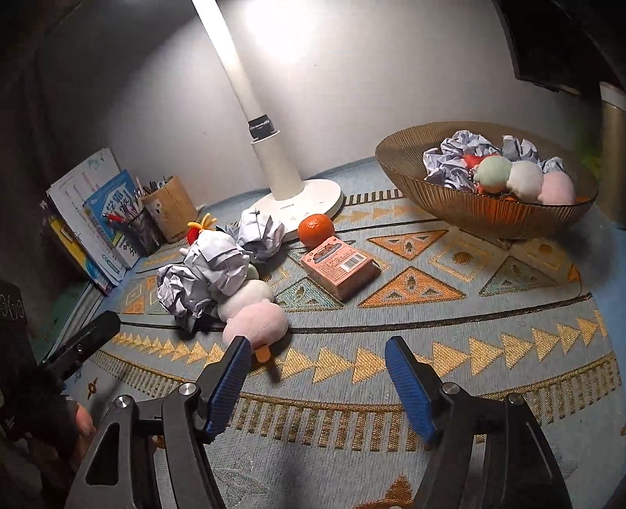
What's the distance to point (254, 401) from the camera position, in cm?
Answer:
Approx. 16.2 centimeters
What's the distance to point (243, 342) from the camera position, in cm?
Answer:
Approx. 10.8 centimeters
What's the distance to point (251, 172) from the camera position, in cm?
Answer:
Approx. 42.2 centimeters
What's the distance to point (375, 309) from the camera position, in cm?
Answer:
Approx. 18.9 centimeters
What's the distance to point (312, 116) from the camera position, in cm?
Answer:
Approx. 32.8 centimeters
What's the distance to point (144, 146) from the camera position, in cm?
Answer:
Approx. 38.9 centimeters
